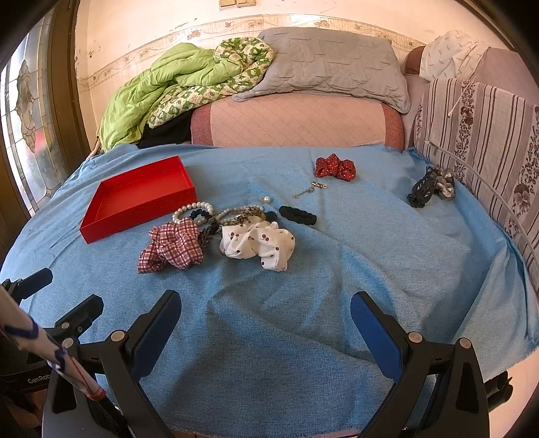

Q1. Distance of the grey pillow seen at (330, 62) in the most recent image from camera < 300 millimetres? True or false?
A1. false

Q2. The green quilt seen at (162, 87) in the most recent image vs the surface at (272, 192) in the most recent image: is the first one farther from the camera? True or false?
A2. true

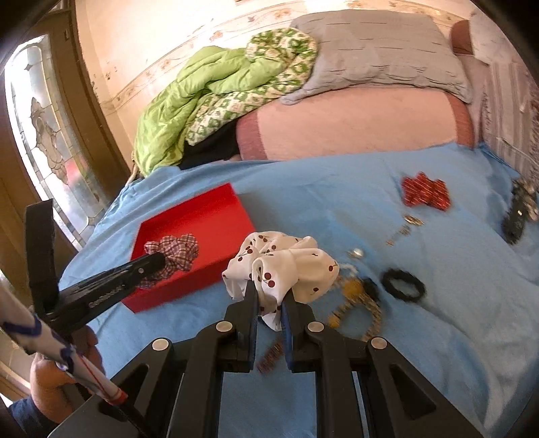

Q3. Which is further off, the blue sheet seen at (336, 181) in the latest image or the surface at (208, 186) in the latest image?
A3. surface at (208, 186) in the latest image

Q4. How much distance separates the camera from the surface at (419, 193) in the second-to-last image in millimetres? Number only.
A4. 317

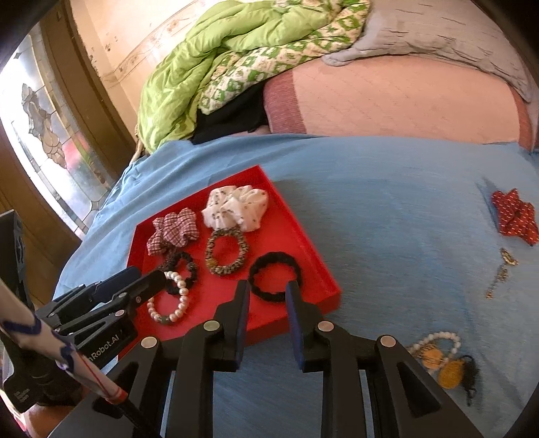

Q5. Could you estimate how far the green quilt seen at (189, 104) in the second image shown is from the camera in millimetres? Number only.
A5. 619

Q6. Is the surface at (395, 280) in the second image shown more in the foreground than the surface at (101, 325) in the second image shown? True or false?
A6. true

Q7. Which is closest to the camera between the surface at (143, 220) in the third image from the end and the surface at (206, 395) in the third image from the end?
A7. surface at (206, 395) in the third image from the end

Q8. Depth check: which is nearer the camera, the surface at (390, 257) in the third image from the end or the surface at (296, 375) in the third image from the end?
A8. surface at (296, 375) in the third image from the end

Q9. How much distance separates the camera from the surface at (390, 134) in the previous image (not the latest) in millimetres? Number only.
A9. 460

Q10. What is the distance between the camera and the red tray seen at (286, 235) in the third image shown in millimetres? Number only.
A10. 242

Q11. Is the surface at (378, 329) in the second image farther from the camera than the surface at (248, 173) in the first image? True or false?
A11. false

